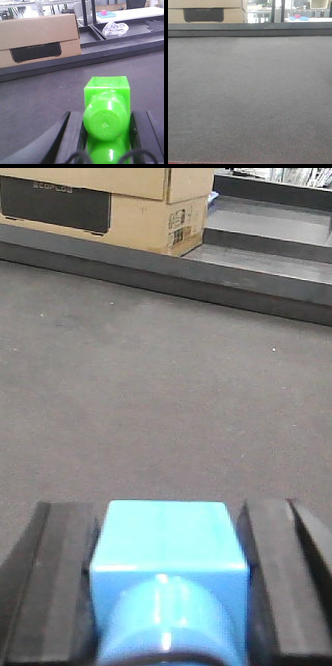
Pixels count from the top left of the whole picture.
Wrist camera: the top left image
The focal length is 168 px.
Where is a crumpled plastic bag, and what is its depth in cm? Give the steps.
Position in the image: (116, 28)
Endpoints: (103, 28), (128, 29)
Apparent size = √((128 - 103)² + (29 - 28)²) = 25 px
Actual size ≈ 28.0 cm
Depth = focal length × actual size / apparent size = 168 × 28.0 / 25 = 188.2 cm
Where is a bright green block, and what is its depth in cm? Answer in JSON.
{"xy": [106, 89], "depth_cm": 10.8}
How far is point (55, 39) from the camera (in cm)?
89.4
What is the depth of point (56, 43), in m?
0.913
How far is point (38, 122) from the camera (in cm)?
63.3
